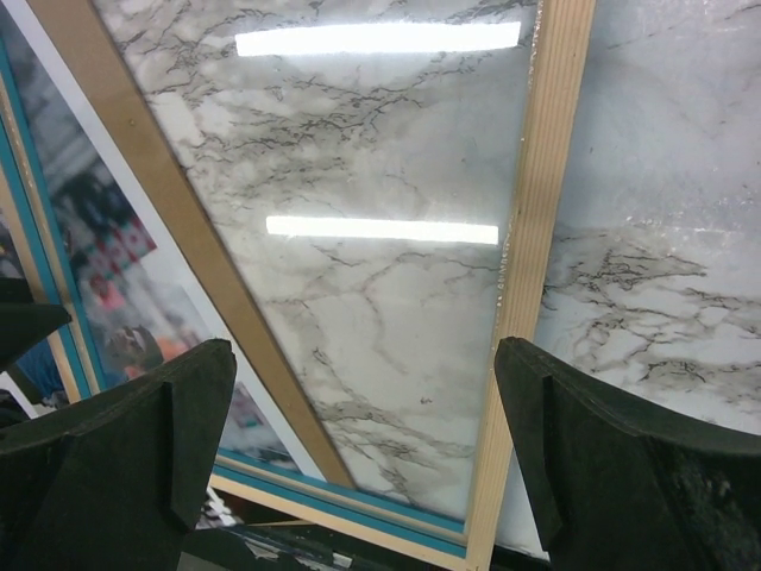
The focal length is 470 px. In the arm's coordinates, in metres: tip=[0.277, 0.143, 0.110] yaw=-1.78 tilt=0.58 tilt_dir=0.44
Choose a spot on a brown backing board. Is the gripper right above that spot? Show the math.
Brown backing board: pixel (73, 24)
Going straight down, the gripper lands at: (443, 252)
Offset right in the picture ≈ -0.203 m
Offset up in the picture ≈ 0.109 m
Picture right, in the arm's axes = (cos(yaw), sin(yaw)) = (cos(-1.78), sin(-1.78)) = (-0.208, -0.978)
Picture up, in the arm's axes = (-sin(yaw), cos(yaw)) = (0.978, -0.208)
Move = offset right · picture right + offset up · picture up = -0.203 · (-0.208, -0.978) + 0.109 · (0.978, -0.208) = (0.149, 0.176) m
Goal = tip + move = (0.277, 0.143) + (0.149, 0.176) = (0.426, 0.319) m
Distance to move = √(0.149² + 0.176²) = 0.231 m
Lined up (within 0.02 m)? 0.231 ≥ 0.02, so no
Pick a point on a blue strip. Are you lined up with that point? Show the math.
Blue strip: pixel (400, 532)
Going straight down, the gripper lands at: (443, 252)
Offset right in the picture ≈ -0.018 m
Offset up in the picture ≈ -0.192 m
Picture right, in the arm's axes = (cos(yaw), sin(yaw)) = (cos(-1.78), sin(-1.78)) = (-0.208, -0.978)
Picture up, in the arm's axes = (-sin(yaw), cos(yaw)) = (0.978, -0.208)
Move = offset right · picture right + offset up · picture up = -0.018 · (-0.208, -0.978) + (-0.192) · (0.978, -0.208) = (-0.184, 0.058) m
Goal = tip + move = (0.277, 0.143) + (-0.184, 0.058) = (0.093, 0.201) m
Distance to move = √((-0.184)² + 0.058²) = 0.193 m
Lined up (within 0.02 m)? 0.193 ≥ 0.02, so no
